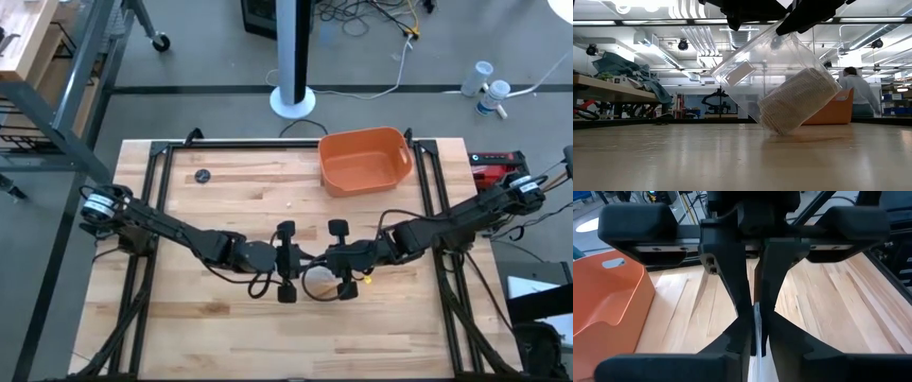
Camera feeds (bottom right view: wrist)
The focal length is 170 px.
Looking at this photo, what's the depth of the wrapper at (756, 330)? Around 11.4 centimetres
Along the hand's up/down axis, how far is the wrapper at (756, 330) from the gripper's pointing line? Down: 1.0 centimetres
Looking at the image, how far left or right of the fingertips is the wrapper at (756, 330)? Left: 0.2 centimetres
